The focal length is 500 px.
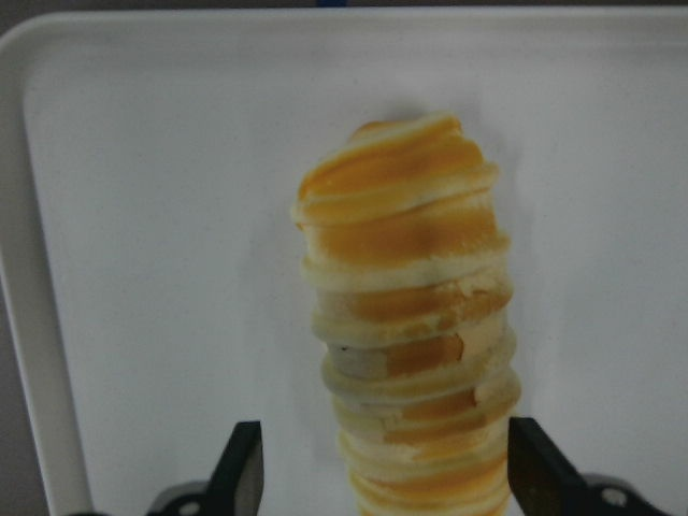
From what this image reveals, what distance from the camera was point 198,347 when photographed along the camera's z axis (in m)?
0.190

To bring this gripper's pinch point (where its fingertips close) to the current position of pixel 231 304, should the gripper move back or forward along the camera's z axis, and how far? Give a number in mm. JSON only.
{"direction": "forward", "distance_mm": 25}

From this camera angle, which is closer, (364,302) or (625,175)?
(364,302)

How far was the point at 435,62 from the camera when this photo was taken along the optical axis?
0.165 meters

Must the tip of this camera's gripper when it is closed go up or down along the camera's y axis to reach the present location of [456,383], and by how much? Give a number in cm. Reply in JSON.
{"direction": "up", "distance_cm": 2.0}

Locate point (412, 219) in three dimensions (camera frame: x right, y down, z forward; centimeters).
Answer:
(1.9, -1.1, 14.0)

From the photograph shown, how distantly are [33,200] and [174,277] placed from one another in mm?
54

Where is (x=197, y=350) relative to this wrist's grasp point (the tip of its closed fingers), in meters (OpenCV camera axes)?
(-0.068, -0.022, 0.030)

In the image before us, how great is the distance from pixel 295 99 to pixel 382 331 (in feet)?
0.270

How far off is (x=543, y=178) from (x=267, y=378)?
4.97 inches

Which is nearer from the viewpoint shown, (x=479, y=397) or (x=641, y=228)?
(x=479, y=397)

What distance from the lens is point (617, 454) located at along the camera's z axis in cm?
20.8

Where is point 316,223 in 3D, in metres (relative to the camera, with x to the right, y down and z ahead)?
(-0.009, -0.010, 0.146)

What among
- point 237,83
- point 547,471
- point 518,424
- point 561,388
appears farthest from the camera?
point 561,388

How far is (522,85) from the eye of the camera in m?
0.168

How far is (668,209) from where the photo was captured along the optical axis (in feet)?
0.594

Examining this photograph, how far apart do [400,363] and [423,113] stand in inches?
3.30

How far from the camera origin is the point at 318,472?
0.675ft

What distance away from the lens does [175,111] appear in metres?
0.167

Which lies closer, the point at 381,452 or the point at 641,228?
the point at 381,452

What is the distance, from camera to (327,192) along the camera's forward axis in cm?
14.5

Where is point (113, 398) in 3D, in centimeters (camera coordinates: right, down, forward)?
(-9.0, 5.5, 19.4)

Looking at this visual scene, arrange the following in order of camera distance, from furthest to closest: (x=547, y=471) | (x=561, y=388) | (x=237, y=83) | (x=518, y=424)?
(x=561, y=388)
(x=237, y=83)
(x=518, y=424)
(x=547, y=471)

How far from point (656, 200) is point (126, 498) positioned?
0.237m

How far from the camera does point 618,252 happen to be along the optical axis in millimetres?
185

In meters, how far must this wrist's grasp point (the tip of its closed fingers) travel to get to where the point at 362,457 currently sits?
0.011

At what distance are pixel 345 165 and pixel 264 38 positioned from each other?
0.054m
